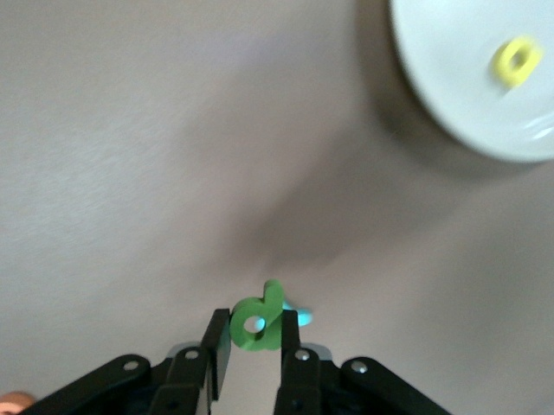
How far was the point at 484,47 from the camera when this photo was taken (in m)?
0.206

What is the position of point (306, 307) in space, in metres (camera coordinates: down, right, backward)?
(0.068, 0.019, -0.231)

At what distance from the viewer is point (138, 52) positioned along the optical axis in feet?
0.597

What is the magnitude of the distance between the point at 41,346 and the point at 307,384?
0.633 feet

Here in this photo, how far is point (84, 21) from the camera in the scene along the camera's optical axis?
0.175 m

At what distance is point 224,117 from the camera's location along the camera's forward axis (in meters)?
0.196

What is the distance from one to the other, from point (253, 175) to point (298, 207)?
1.40 inches

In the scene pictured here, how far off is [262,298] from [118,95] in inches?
5.36

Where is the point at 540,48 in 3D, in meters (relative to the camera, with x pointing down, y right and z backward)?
(-0.102, 0.167, -0.212)

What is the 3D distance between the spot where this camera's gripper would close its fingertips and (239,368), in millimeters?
88

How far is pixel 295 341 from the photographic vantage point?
129 mm

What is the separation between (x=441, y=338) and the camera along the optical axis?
25.5 centimetres

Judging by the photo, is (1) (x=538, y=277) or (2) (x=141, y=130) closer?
(2) (x=141, y=130)

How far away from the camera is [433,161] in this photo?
0.727 feet

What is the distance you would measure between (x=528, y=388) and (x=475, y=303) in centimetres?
10.4

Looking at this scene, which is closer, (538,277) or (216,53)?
(216,53)

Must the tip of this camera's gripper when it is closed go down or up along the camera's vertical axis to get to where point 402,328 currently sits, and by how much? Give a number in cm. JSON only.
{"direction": "down", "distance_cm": 2.9}

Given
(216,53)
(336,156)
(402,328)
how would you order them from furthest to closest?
(402,328) → (336,156) → (216,53)

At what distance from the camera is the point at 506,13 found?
0.669 feet

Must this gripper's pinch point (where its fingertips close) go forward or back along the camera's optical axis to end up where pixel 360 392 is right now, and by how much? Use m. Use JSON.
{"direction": "back", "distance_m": 0.063}

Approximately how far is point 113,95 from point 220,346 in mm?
145

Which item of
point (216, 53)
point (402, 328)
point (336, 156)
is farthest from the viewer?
point (402, 328)

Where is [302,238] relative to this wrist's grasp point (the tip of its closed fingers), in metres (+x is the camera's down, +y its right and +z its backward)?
(-0.041, 0.026, -0.056)

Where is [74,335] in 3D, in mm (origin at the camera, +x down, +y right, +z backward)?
(80, -129, -209)

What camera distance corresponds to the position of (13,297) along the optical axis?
0.653 ft

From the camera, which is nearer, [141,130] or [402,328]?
[141,130]

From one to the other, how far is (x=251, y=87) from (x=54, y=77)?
0.106 m
